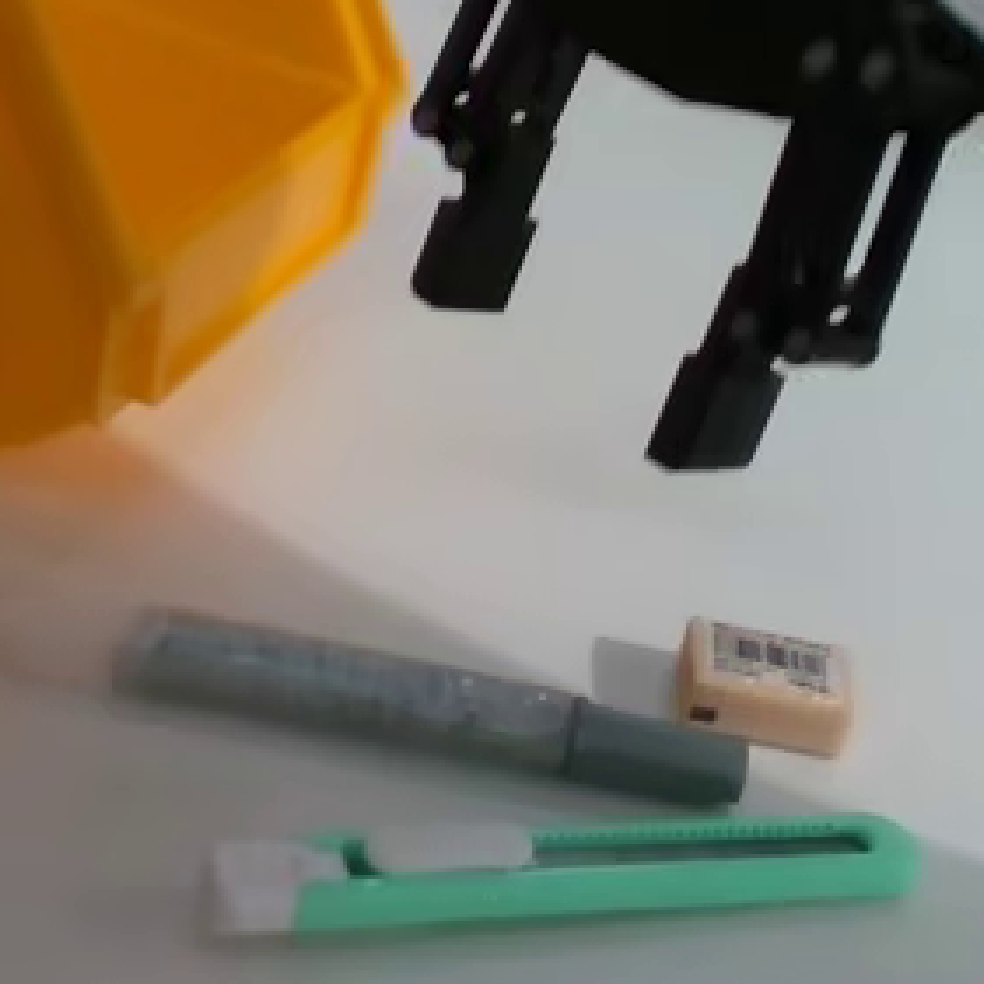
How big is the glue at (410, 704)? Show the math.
True size: about 11.2 cm
Endpoints: (120, 646), (745, 772)
Size in the image = sqrt((745 - 120)^2 + (772 - 646)^2) = 638 px
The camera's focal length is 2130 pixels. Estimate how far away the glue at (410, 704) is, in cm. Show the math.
Depth = focal length * true size / size in the image = 2130 * 11.2 / 638 = 37.4 cm
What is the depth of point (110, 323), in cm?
38.6
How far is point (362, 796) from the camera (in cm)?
36.5
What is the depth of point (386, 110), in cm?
49.8
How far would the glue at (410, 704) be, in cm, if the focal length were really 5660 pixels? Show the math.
Depth = focal length * true size / size in the image = 5660 * 11.2 / 638 = 99.4 cm
